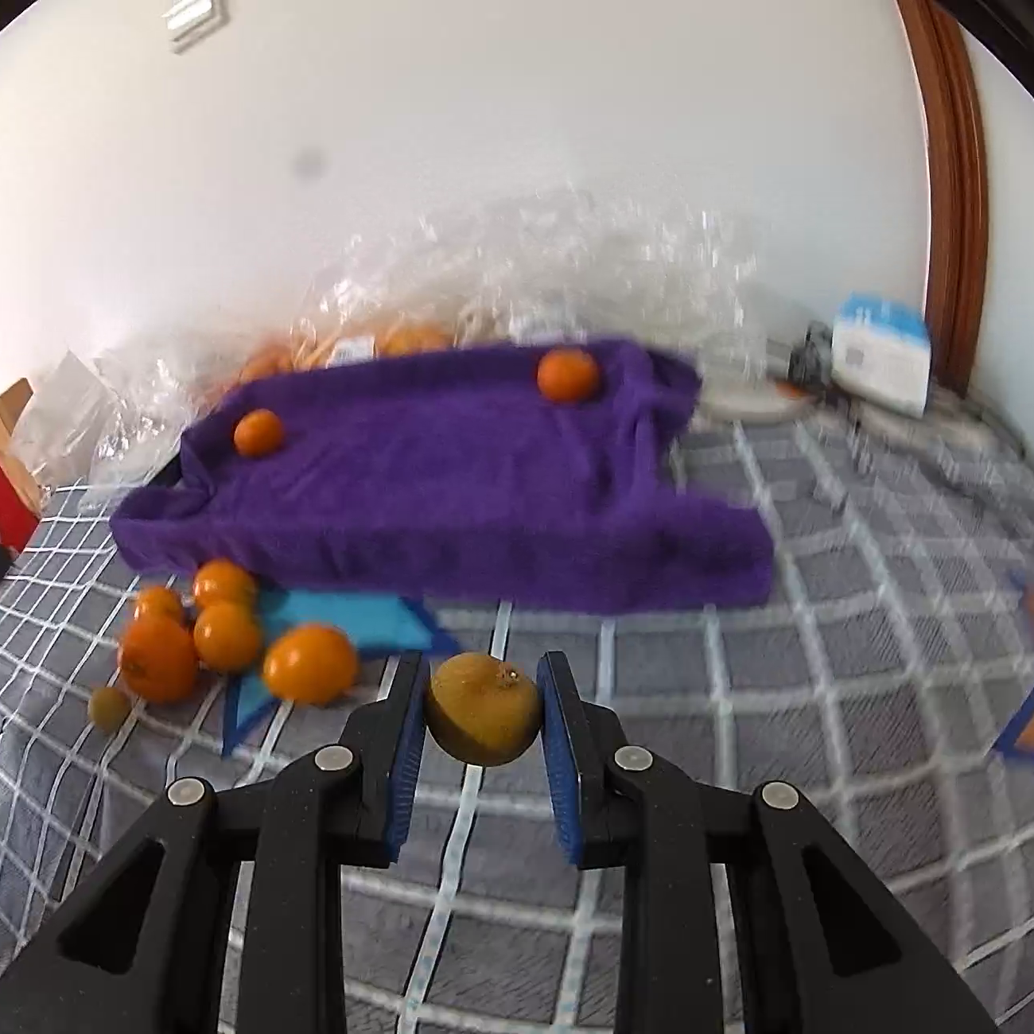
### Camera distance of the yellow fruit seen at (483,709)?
9 centimetres

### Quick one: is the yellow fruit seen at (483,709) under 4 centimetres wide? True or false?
true

